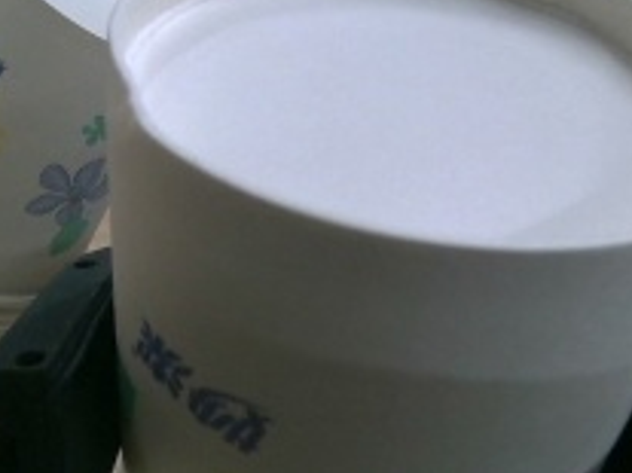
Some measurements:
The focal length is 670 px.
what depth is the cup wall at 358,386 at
about 5.4 cm
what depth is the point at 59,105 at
about 15.0 cm
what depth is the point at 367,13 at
about 7.6 cm
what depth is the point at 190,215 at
about 5.2 cm
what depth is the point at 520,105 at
about 6.7 cm
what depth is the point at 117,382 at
about 8.0 cm
